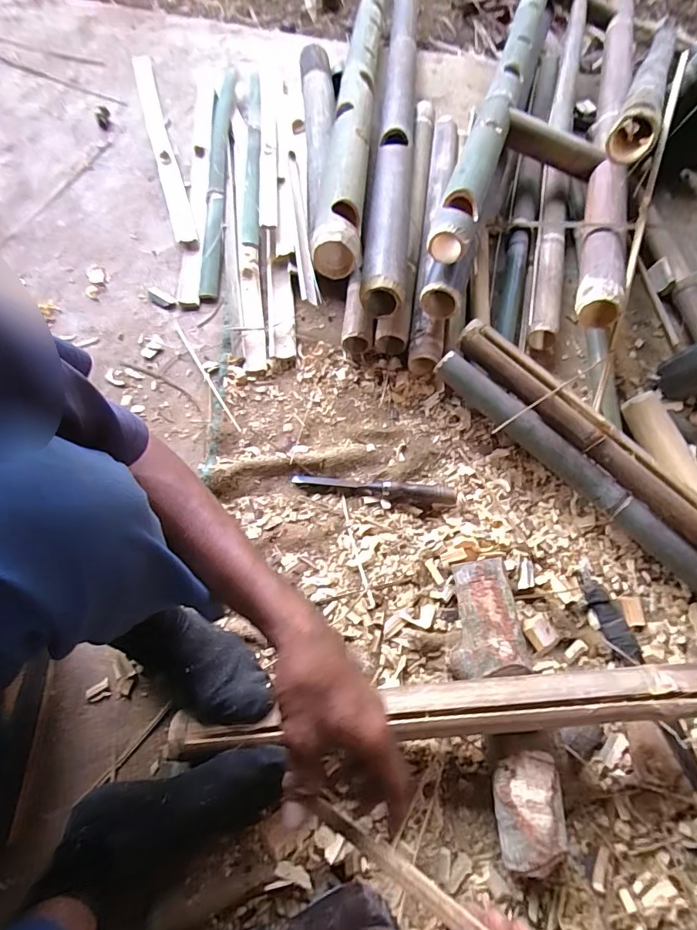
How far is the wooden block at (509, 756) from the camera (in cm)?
55.2
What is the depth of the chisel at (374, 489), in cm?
68.2
